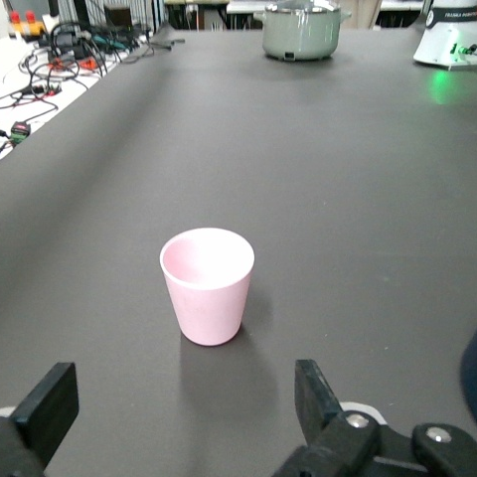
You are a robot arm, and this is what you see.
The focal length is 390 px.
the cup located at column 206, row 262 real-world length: 10.1 centimeters
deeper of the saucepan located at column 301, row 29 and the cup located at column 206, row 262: The saucepan
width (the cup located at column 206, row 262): 6.5 centimeters
